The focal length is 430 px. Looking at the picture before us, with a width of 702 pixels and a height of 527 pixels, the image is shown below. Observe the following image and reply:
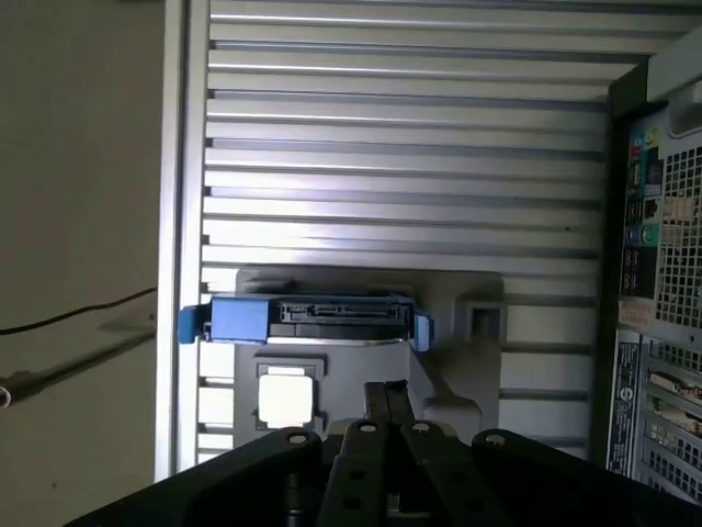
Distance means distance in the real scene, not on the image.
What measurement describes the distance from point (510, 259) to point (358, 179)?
14.2cm

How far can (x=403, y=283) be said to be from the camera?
13.85 inches

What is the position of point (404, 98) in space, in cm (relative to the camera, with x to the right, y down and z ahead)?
(4.2, -13.8, 35.2)

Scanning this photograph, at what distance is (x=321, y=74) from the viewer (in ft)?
1.156

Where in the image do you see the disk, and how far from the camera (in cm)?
(330, 316), 20.3 cm

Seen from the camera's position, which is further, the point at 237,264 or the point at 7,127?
the point at 7,127

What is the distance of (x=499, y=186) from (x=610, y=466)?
0.241m

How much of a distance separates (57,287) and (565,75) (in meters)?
1.343

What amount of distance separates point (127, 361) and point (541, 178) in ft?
4.031

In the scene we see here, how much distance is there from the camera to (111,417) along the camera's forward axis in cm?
122.7

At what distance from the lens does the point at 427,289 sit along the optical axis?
351 millimetres

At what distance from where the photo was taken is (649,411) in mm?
315

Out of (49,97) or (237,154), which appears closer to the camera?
(237,154)

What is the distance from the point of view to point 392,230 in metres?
0.354

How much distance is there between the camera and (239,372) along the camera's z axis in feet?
1.159

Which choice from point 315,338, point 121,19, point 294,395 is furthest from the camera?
point 121,19

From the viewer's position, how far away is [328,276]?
1.165ft

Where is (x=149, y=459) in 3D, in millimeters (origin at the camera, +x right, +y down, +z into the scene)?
(-590, 561, 1235)
